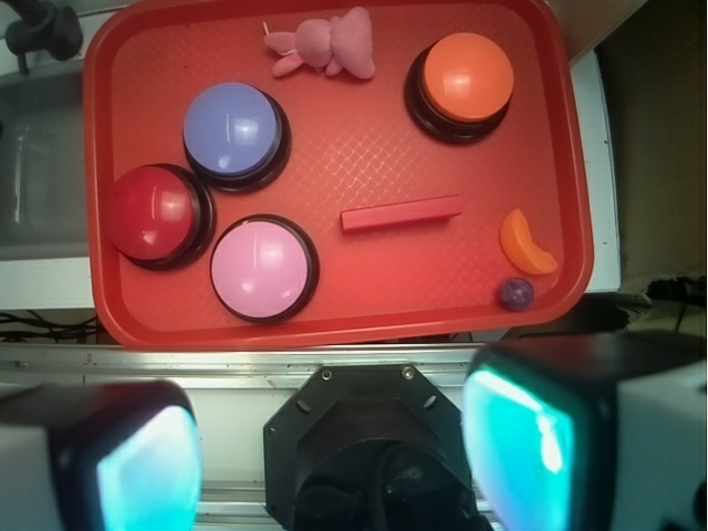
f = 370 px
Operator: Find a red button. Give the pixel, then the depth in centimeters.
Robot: (153, 214), 27 centimetres
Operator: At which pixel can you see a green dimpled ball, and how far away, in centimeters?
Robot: not visible
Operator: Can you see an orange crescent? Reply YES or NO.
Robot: YES
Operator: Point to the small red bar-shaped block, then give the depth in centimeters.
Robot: (401, 214), 27 centimetres
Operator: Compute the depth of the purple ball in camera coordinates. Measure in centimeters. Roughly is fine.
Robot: 28
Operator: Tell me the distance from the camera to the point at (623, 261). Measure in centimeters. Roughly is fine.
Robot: 32
